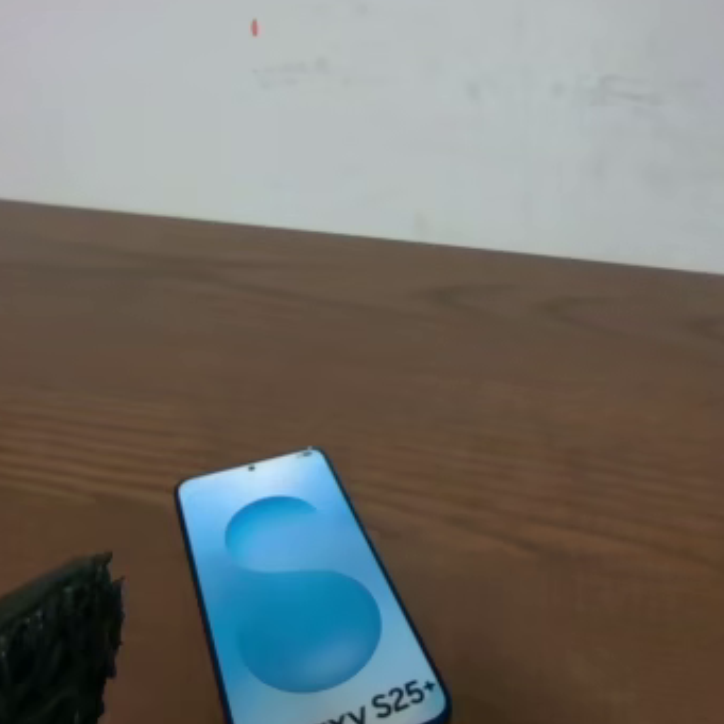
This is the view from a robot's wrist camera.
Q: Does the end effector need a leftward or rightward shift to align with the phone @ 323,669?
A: My answer: left.
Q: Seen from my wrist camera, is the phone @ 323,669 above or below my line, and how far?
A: You need 0.143 meters down.
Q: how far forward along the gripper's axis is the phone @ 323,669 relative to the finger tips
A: The phone @ 323,669 is 0.104 meters ahead.
